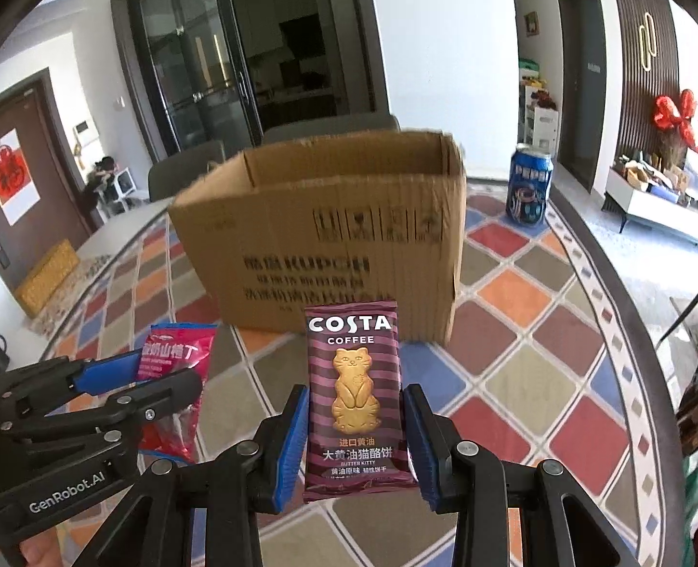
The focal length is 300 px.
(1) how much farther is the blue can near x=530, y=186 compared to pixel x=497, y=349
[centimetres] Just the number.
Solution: 9
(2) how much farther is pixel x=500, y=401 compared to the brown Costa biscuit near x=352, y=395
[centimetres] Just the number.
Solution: 9
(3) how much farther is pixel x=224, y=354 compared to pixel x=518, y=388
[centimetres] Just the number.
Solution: 8
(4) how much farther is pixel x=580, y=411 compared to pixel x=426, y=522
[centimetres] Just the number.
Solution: 3
